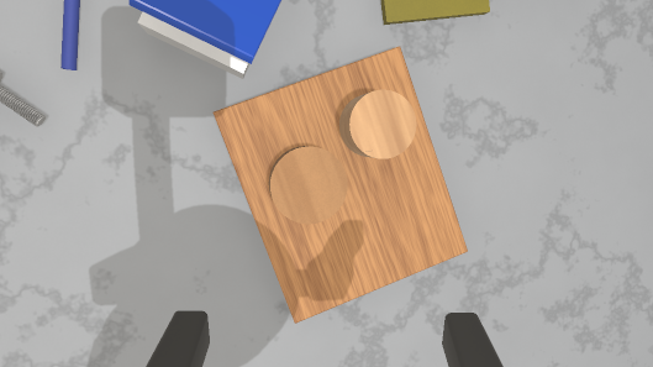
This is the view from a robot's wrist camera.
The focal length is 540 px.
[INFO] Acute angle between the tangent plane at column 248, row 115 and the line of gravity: 90 deg
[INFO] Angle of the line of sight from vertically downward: 10 deg
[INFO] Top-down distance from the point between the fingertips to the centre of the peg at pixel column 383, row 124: 7 centimetres
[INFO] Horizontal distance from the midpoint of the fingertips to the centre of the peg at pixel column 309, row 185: 3 centimetres
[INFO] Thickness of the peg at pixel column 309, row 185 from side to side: 3 centimetres
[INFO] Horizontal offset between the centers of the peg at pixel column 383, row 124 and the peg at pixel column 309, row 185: 4 centimetres
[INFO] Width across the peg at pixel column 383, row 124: 3 centimetres
